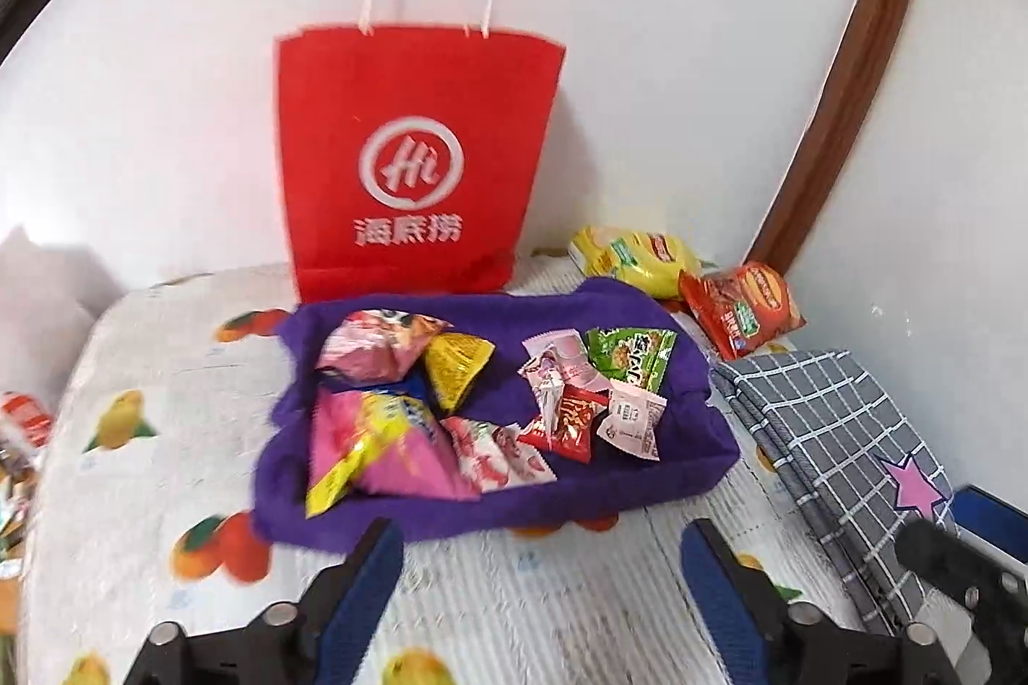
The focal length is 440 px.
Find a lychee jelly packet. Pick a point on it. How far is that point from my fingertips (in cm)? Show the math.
Where the fingertips would meet: pixel (541, 523), depth ≈ 13.1 cm
Lychee jelly packet: pixel (628, 354), depth ≈ 38.1 cm
Forward = object depth − fingertip depth = 38.1 − 13.1 = 25.0 cm
Right of the fingertips ≈ 7.5 cm
Down from the fingertips ≈ -8.2 cm
Total distance = √(forward² + right² + down²) = √(25.0² + 7.5² + (-8.2)²) = 27.4 cm
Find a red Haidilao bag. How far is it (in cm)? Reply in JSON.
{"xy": [411, 132], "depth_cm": 28.9}
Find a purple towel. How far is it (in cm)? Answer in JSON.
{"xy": [696, 442], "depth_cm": 34.6}
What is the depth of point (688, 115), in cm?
45.8
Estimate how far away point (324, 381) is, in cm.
30.6
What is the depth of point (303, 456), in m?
0.254
